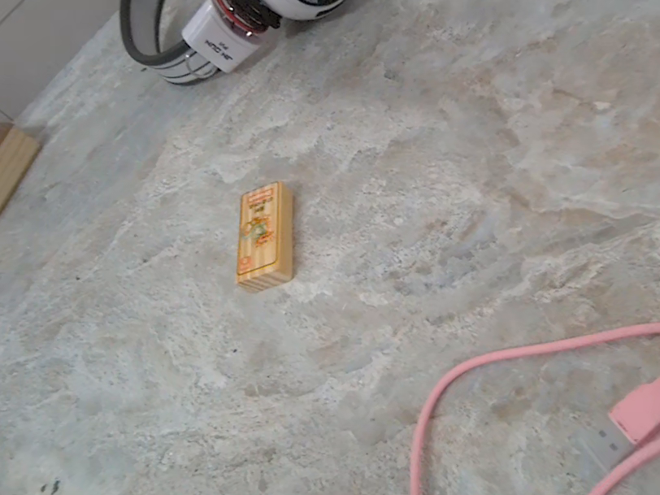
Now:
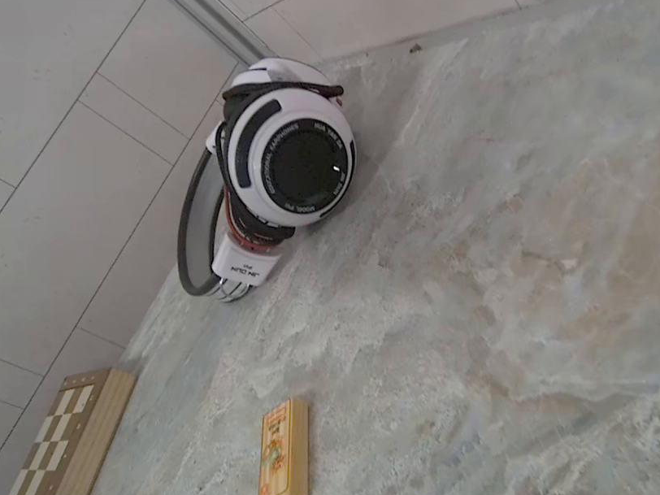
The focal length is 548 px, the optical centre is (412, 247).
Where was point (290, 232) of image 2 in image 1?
[277, 22]
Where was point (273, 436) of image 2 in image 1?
[256, 214]
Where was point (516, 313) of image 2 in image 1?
[542, 139]
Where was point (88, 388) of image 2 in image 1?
out of view
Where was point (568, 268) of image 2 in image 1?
[600, 109]
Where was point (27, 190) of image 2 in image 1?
out of view
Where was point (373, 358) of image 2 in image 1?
[376, 160]
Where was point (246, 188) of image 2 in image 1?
out of view
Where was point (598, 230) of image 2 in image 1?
[633, 82]
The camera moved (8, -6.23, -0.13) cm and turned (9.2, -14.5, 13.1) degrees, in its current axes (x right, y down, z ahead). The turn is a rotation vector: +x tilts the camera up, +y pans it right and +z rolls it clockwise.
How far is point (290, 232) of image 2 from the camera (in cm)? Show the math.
Match in image 1: (277, 22)
Lens distortion: small, but non-square pixels can throw off triangulation
Depth ≈ 43.8 cm
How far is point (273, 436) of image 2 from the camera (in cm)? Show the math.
Match in image 1: (256, 214)
Lens distortion: small, but non-square pixels can throw off triangulation
Depth ≈ 33.6 cm
